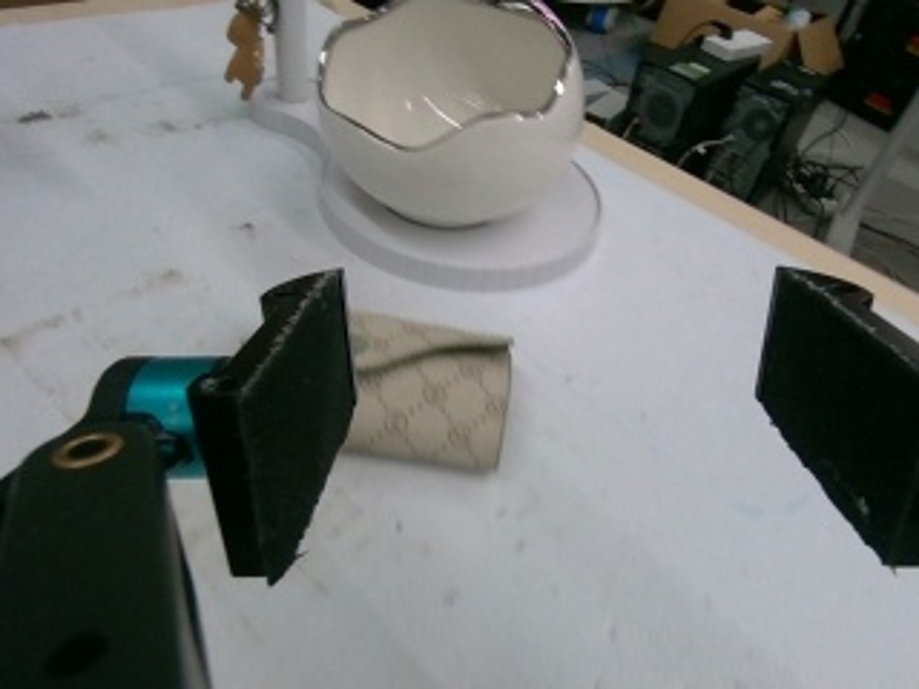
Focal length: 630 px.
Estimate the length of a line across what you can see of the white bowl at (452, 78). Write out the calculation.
True size: about 12.3 cm
Opposite edges: (320, 113), (581, 113)
Size in pixels = 581 - 320 = 261 px
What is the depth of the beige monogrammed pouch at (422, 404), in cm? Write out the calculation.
True size: about 5.3 cm
Opposite edges: (415, 457), (434, 324)
Size in pixels = sqrt((434 - 415)^2 + (457 - 324)^2) = 134 px
Distance = focal length * true size / size in pixels = 630 * 5.3 / 134 = 24.9 cm
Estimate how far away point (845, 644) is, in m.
0.219
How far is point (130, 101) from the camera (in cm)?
40.2
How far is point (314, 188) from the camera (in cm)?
36.6
